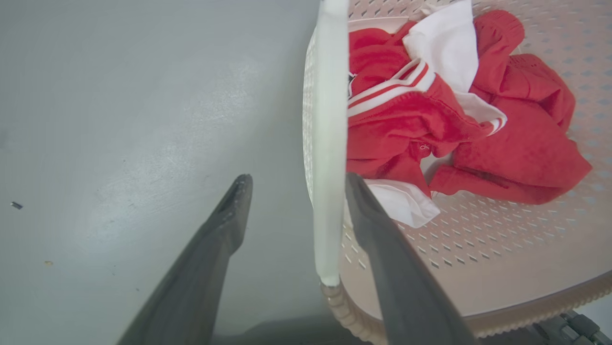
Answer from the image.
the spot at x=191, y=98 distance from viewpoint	22 cm
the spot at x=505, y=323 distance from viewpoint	14 cm
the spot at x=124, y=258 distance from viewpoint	23 cm
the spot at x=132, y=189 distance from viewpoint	22 cm
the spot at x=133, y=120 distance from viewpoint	22 cm
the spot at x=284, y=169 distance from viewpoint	24 cm
